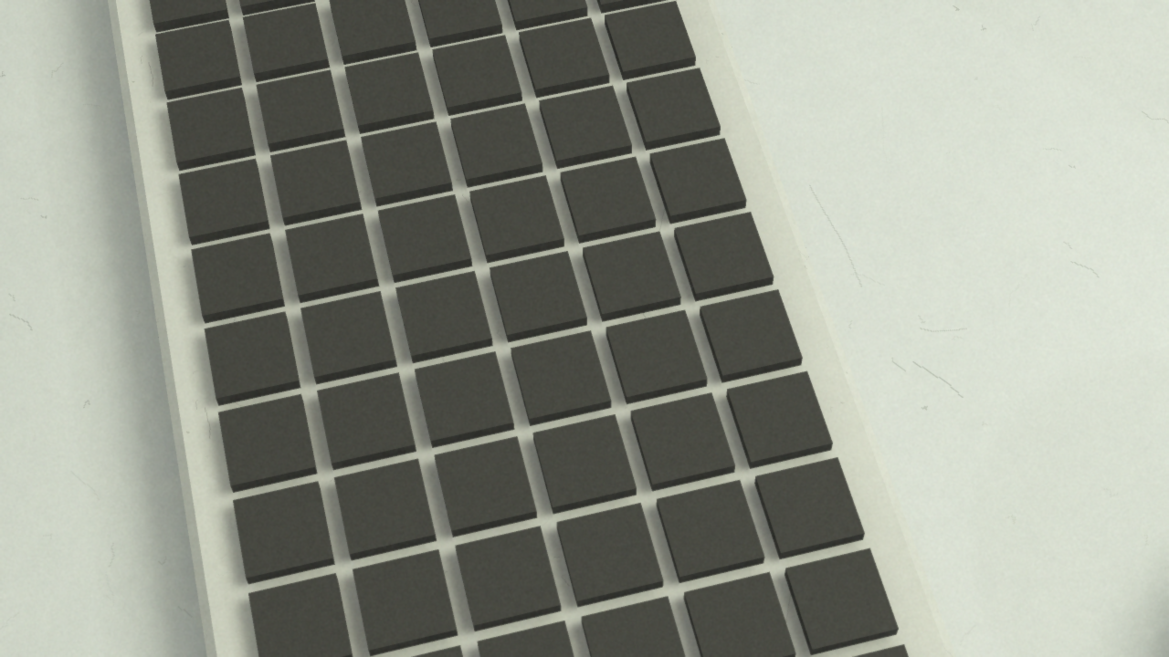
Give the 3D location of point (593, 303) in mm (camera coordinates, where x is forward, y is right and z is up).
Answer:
(367, 2, 5)

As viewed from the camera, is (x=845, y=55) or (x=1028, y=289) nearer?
(x=1028, y=289)

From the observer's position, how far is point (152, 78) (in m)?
0.397

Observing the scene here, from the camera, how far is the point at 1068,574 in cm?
35.2

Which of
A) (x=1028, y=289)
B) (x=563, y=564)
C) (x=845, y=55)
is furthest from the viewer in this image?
(x=845, y=55)

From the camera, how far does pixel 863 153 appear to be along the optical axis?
1.319 ft

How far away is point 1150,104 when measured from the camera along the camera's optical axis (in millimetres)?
408

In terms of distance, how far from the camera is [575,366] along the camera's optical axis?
1.170 ft

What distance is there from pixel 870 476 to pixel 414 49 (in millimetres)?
137

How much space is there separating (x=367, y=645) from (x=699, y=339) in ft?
0.289

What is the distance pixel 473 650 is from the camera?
0.331 meters

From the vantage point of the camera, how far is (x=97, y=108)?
0.411 meters

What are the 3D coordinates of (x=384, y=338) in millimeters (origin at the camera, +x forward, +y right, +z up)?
(360, -39, -2)

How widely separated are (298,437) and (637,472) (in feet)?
0.210

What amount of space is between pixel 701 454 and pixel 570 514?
0.027 metres

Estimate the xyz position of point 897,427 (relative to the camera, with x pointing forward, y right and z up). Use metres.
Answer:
(0.368, 0.062, -0.020)

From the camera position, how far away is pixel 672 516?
0.340 meters

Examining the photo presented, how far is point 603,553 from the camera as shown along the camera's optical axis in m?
0.337

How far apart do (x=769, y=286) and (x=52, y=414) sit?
5.74 inches

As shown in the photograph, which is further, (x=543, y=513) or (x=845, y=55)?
(x=845, y=55)

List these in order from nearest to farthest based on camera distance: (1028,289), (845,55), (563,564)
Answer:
(563,564), (1028,289), (845,55)

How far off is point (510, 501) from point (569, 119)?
88 mm

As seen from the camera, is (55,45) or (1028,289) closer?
(1028,289)
